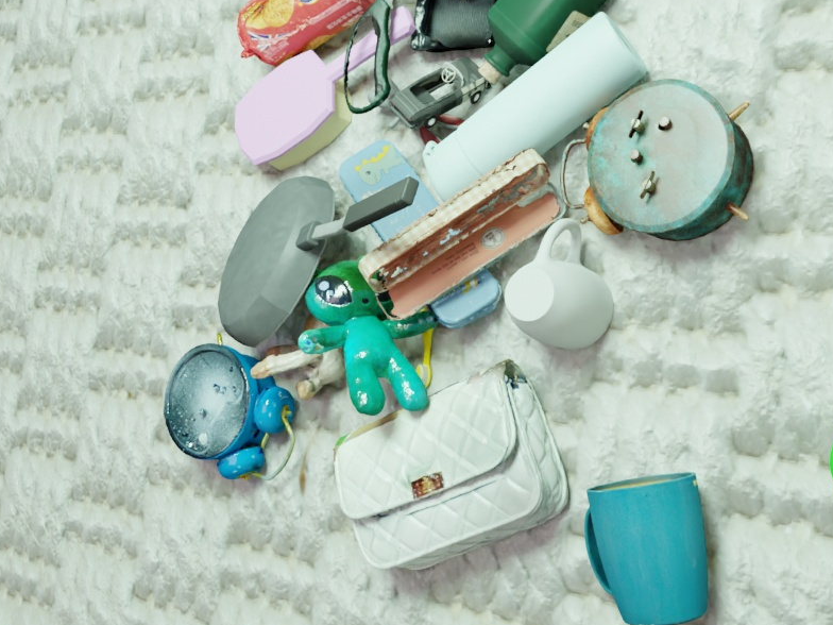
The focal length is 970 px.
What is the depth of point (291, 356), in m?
0.90
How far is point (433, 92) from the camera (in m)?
0.88
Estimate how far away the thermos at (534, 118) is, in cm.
84.6
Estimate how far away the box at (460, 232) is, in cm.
83.8
